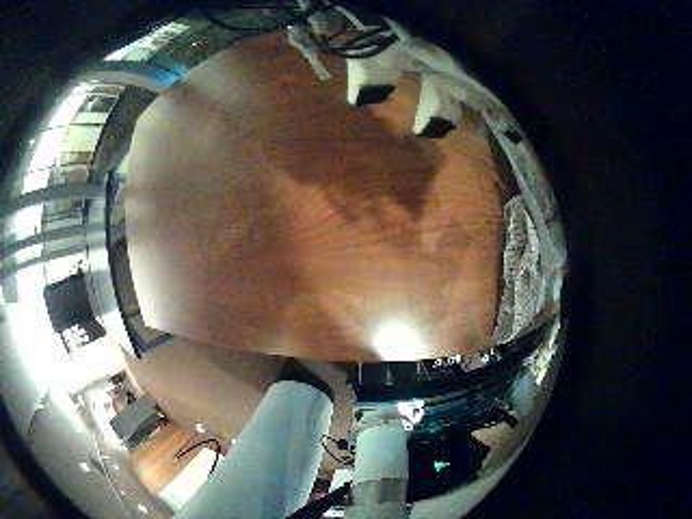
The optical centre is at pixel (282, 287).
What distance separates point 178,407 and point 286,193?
161.34 inches

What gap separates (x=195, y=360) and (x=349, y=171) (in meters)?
1.988

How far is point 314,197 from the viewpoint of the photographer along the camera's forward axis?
13.6 centimetres

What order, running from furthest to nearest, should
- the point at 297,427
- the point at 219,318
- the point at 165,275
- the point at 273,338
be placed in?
the point at 297,427
the point at 165,275
the point at 219,318
the point at 273,338

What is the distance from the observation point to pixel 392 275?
12.7cm

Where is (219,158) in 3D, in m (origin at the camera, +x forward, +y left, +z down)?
(0.158, 0.077, -0.160)

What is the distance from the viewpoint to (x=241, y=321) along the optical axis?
0.202 meters

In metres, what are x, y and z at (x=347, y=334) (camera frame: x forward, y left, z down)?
(0.156, -0.067, 0.047)

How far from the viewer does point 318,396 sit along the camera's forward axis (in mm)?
912

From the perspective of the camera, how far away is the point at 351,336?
15.4cm

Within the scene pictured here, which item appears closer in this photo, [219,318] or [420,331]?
[420,331]

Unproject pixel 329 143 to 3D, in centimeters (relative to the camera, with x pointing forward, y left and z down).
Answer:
(11.6, -4.5, -13.6)

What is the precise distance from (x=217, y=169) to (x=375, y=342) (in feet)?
0.877

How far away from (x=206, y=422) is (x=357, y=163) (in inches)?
136.70

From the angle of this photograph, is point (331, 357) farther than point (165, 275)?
No

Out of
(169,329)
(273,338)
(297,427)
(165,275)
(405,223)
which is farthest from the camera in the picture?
(297,427)

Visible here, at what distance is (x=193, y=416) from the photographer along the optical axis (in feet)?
7.464

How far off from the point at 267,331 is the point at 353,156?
206 millimetres

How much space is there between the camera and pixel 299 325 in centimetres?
17.3

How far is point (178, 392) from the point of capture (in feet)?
7.076

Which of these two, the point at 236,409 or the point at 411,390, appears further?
the point at 236,409

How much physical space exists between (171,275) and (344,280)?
0.845 ft

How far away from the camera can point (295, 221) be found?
14.8 centimetres
